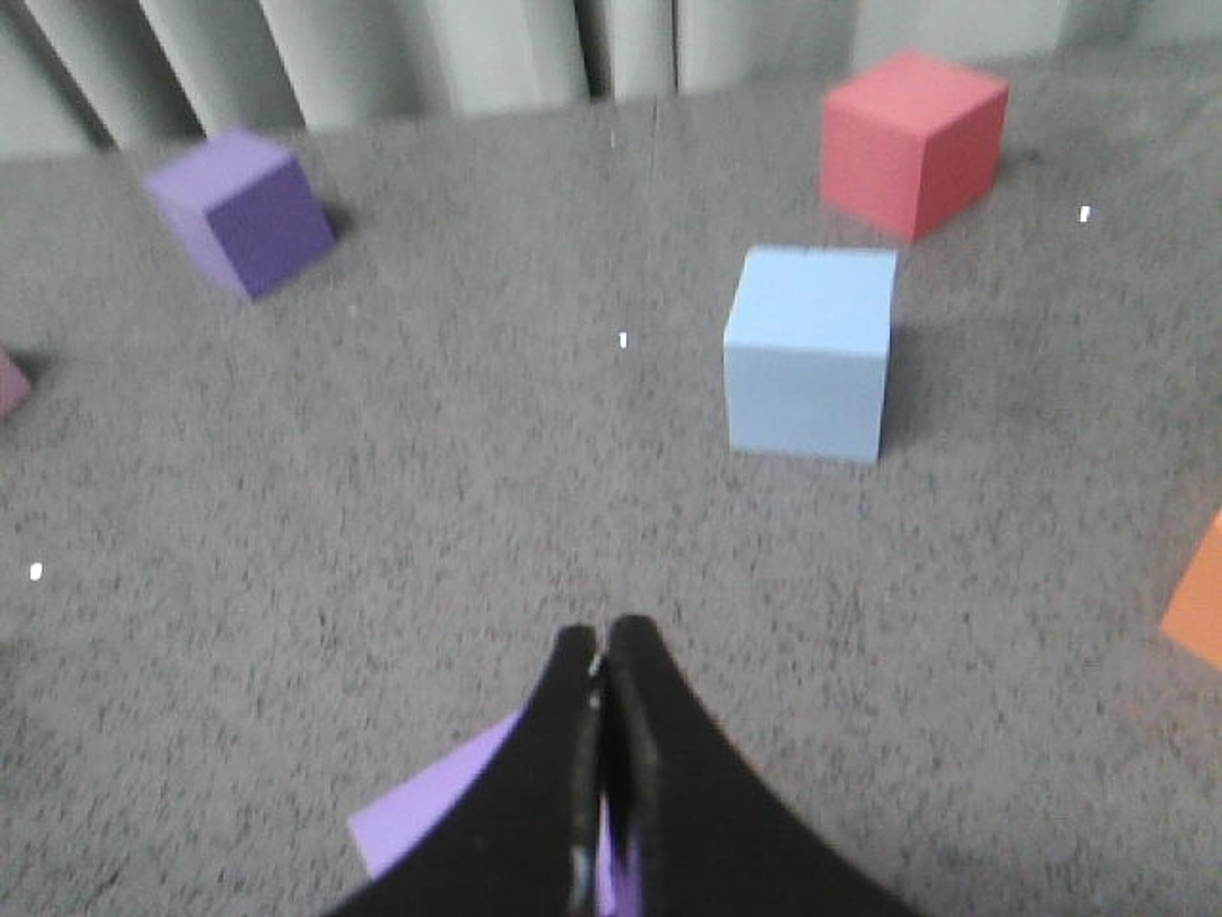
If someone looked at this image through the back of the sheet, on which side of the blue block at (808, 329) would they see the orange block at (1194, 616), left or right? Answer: left
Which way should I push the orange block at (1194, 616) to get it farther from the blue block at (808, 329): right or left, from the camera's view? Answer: right
